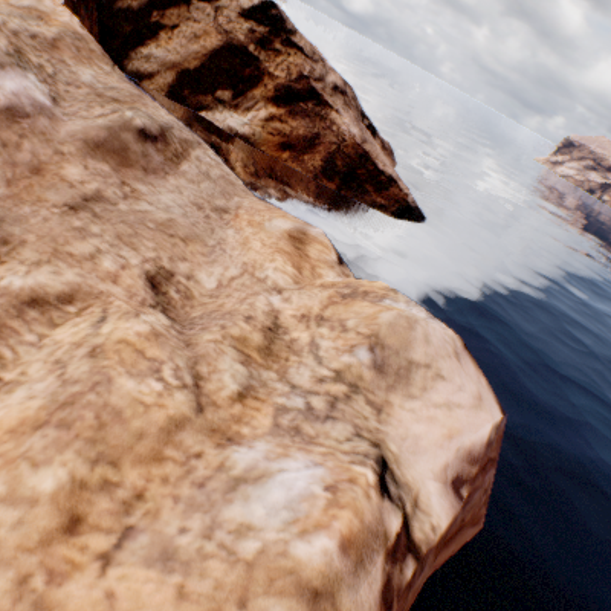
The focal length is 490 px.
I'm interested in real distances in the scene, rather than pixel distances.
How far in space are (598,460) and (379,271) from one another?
47.2 feet

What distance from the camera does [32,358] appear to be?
257 inches

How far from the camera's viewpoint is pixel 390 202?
133ft

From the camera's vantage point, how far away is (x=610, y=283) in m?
61.9

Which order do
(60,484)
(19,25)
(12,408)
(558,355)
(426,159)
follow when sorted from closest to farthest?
(60,484)
(12,408)
(19,25)
(558,355)
(426,159)

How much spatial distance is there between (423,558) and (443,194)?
55158 mm

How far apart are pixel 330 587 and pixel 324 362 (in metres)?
3.56

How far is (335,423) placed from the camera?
691 cm

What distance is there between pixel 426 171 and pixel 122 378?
6221 centimetres

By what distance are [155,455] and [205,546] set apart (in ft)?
4.12

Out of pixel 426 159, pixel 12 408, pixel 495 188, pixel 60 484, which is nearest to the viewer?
pixel 60 484

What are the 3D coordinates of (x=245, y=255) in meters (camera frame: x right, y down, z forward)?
(-1.26, -1.05, 9.90)

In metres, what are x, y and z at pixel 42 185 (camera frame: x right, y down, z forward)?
(-4.85, -2.21, 8.39)

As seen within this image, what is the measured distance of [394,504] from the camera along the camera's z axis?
6.20 m

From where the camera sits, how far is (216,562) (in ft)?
16.1

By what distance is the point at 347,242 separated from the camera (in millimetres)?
31972

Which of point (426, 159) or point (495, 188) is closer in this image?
point (426, 159)

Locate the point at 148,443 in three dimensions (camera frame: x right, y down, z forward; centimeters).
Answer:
(-188, 162, 584)

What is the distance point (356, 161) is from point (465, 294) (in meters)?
13.4

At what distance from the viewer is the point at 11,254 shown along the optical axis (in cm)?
747

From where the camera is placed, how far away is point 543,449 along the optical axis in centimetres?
2429

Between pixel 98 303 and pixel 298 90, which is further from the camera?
pixel 298 90

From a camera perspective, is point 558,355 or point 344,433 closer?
point 344,433
